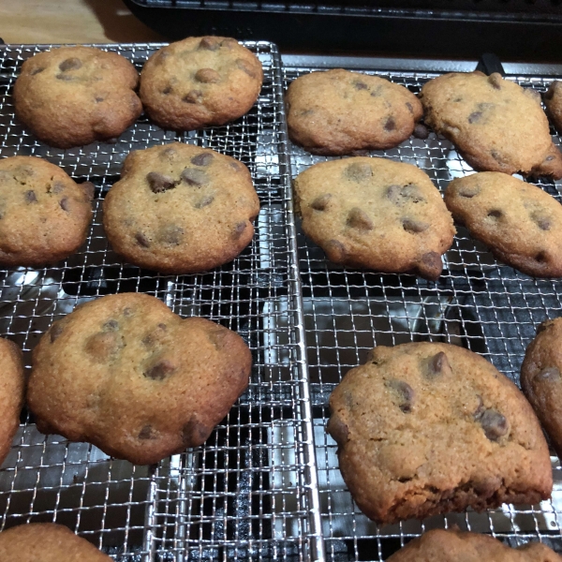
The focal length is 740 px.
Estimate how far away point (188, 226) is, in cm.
28.2
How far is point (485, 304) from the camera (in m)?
0.299
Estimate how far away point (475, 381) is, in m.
0.252
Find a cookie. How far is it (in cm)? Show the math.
Location: (136, 377)
Edge pixels: (29, 379), (248, 376)
Span in pixels = sqrt((248 - 29)^2 + (379 - 376)^2) = 219 px
True span: about 7.3 cm
Depth = focal length * true span / span in pixels = 740 * 7.3 / 219 = 24.7 cm
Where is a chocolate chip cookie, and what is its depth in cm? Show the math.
Location: (435, 434)
Edge pixels: (330, 407), (549, 462)
Span in pixels = sqrt((549 - 330)^2 + (462 - 407)^2) = 226 px
True span: about 7.4 cm
Depth = focal length * true span / span in pixels = 740 * 7.4 / 226 = 24.2 cm
